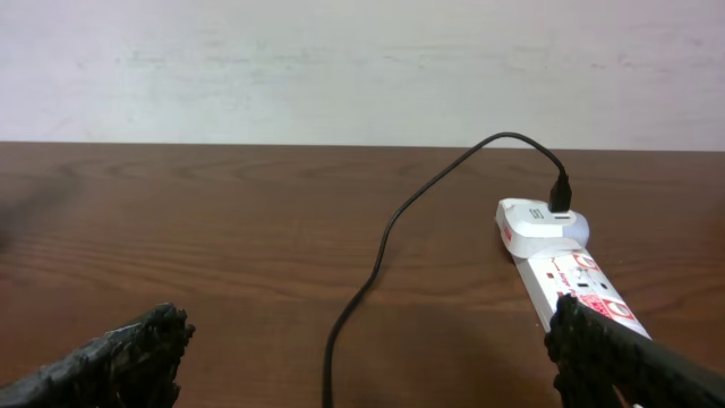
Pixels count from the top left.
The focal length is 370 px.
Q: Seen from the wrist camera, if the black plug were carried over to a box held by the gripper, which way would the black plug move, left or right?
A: left
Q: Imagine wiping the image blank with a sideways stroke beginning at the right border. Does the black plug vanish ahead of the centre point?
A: yes
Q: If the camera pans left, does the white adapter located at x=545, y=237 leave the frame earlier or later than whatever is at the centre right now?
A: earlier
